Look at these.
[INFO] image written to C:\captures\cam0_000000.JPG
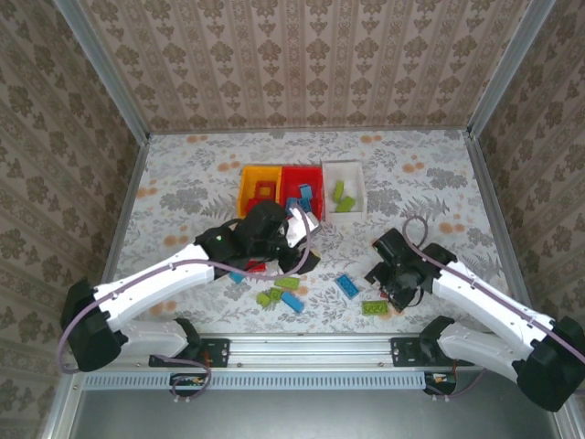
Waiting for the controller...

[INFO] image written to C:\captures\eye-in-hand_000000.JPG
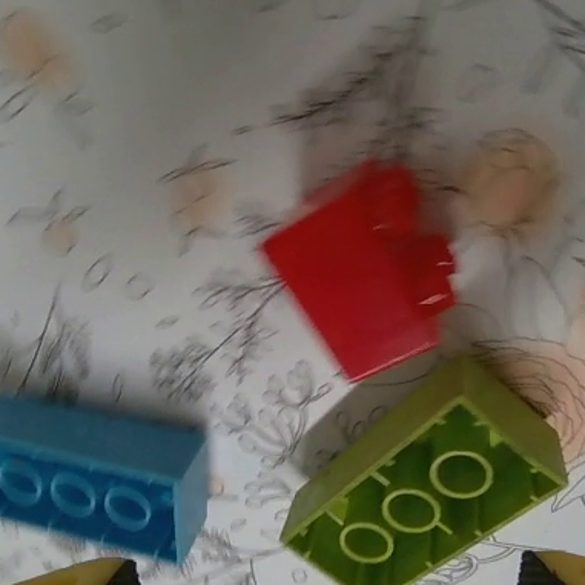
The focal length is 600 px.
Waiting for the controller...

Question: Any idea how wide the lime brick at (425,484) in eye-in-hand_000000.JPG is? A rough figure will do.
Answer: Around 35 mm.

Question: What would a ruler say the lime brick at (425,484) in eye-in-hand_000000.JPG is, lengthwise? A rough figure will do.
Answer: Around 66 mm.

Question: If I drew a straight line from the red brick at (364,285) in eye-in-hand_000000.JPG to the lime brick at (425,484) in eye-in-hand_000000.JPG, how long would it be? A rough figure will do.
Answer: Around 55 mm.

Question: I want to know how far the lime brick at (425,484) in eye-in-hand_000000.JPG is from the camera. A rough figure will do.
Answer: Around 136 mm.

